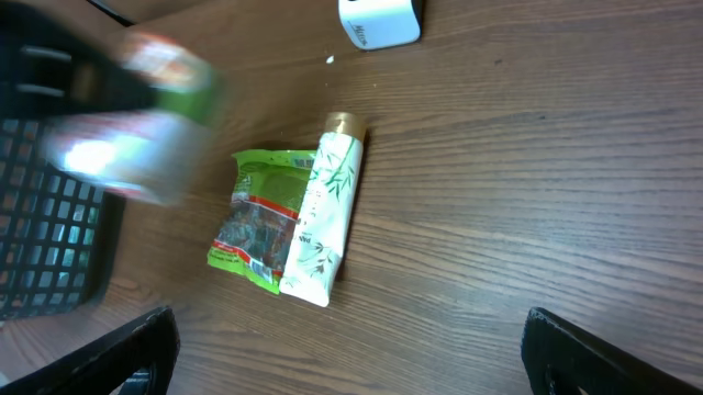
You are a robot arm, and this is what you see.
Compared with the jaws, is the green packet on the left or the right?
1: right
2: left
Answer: 2
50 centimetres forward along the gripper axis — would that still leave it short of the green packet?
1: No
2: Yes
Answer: 1
